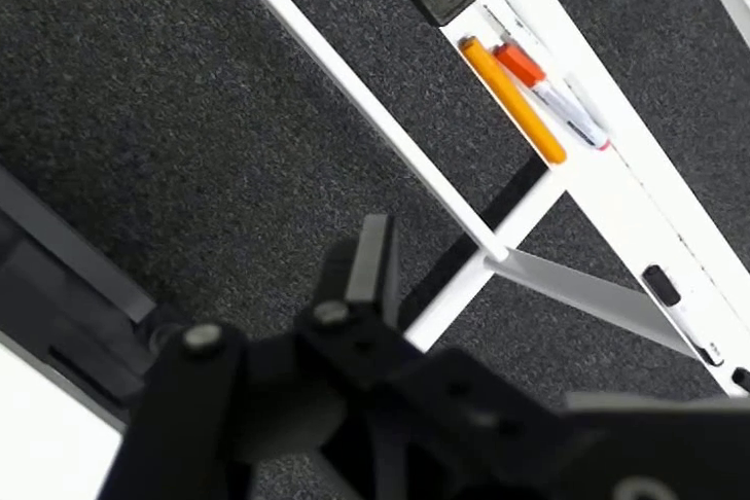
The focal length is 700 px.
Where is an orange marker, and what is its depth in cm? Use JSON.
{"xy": [478, 57], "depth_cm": 57.7}
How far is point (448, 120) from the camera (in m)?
1.453
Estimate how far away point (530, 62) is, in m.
0.592
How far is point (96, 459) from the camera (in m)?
0.506
